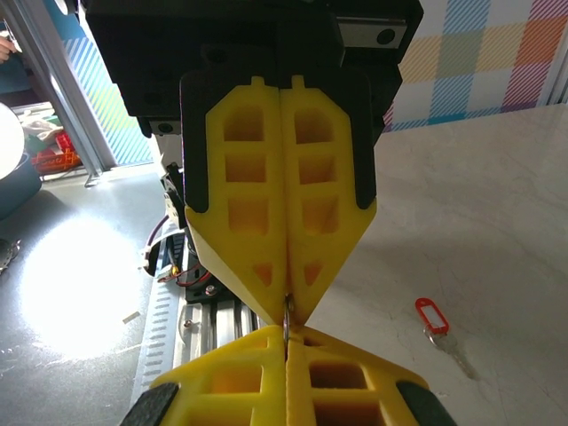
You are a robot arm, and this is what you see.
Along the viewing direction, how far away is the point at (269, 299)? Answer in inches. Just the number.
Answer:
3.5
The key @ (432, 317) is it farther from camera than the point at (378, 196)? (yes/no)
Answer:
no
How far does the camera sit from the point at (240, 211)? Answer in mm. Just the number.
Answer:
93
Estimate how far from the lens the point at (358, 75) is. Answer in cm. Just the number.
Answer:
9.8
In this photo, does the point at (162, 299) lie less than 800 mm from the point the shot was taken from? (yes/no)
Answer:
yes
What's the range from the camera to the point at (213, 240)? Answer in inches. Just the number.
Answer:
3.5
